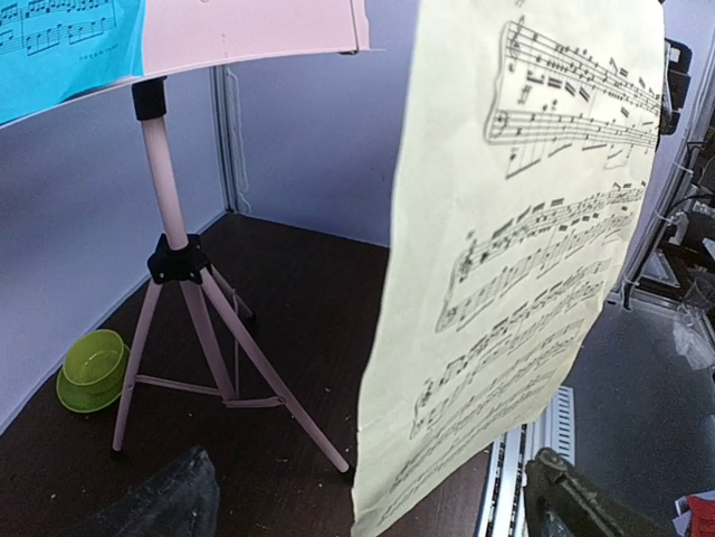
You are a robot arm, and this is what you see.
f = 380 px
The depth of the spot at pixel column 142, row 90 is 0.211 m.
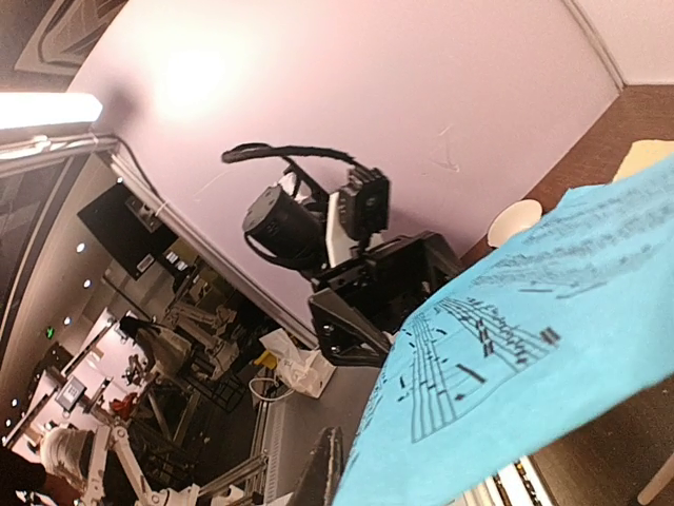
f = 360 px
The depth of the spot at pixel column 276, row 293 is 0.802 m.
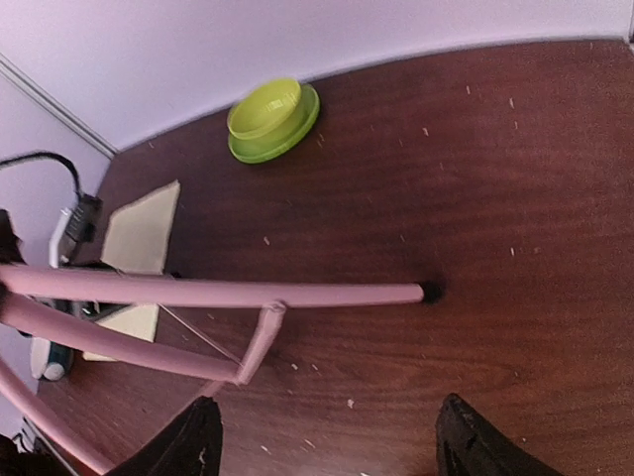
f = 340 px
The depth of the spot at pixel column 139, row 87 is 0.589 m.
